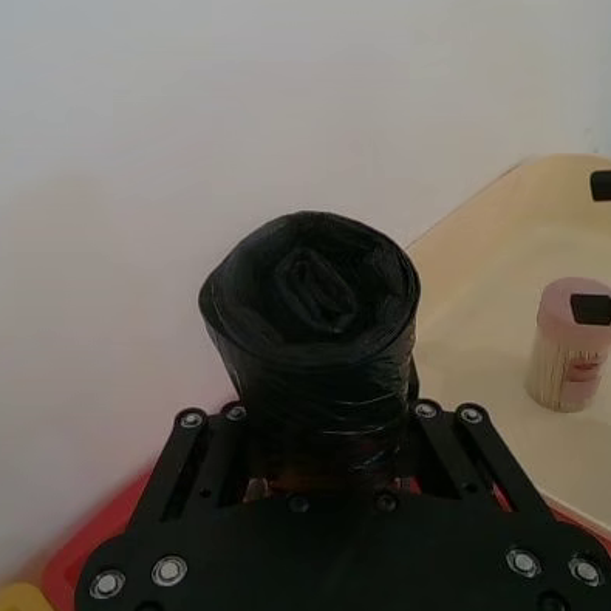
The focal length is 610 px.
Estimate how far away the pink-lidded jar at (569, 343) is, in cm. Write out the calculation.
Real span ≈ 4.4 cm
Edges: (536, 338), (607, 350)
Span in pixels = √((607 - 536)² + (350 - 338)²) = 72 px
Depth = focal length · real span / span in pixels = 610 · 4.4 / 72 = 37.3 cm
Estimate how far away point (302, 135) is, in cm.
31.7
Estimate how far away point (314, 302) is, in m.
0.126
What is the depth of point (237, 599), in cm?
10.8
